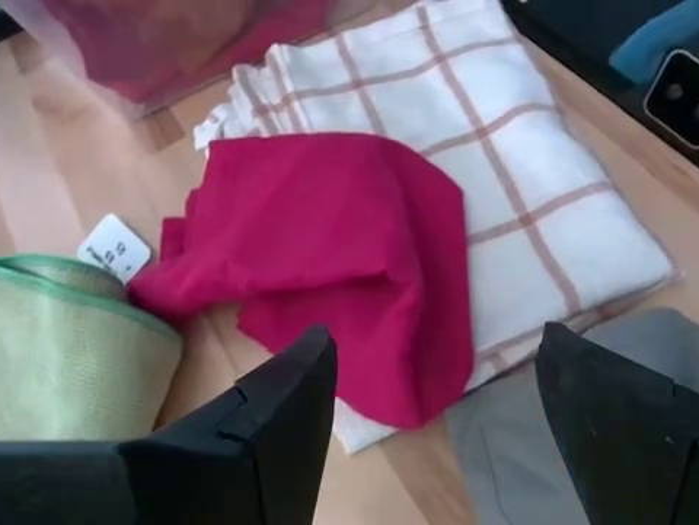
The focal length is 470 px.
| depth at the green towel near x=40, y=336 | 23.2 cm |
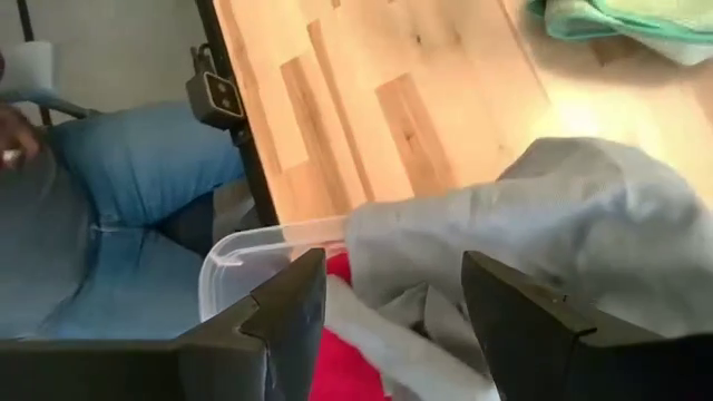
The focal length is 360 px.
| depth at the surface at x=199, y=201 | 70.7 cm |
